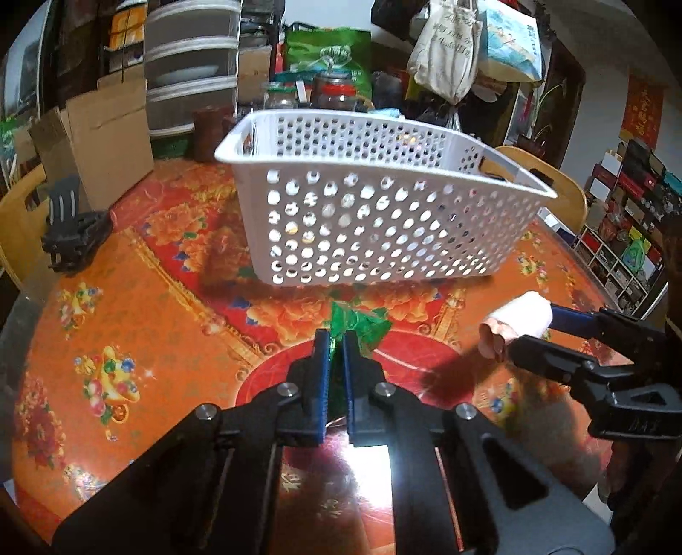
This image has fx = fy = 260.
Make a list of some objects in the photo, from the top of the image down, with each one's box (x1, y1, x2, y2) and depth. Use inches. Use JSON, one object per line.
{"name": "green bag", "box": [285, 28, 372, 99], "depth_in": 31.5}
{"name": "cardboard box", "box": [237, 46, 272, 104], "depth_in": 27.8}
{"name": "glass jar", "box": [311, 70, 353, 106], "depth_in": 21.0}
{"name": "glass jar", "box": [263, 82, 298, 109], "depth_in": 16.5}
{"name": "glass jar", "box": [317, 84, 358, 111], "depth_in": 21.0}
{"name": "white plastic basket", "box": [215, 110, 556, 286], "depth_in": 6.2}

